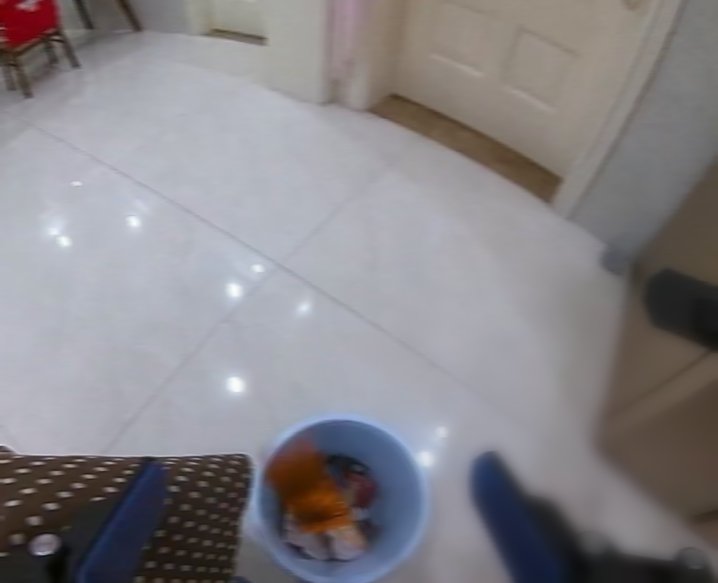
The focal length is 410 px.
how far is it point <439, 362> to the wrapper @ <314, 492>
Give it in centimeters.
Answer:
44.1
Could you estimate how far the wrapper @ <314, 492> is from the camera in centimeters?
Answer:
62.5
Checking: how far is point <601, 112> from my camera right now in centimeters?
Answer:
119.2
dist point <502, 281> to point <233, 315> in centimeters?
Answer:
73.9
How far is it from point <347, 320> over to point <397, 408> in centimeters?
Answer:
24.4
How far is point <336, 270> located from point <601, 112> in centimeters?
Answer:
114.9
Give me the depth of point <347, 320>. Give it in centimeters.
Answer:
96.4
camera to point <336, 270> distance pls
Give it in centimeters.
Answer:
104.9
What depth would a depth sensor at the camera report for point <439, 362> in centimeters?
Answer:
93.3
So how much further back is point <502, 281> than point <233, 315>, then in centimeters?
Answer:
19.1
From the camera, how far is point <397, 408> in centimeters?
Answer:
85.1
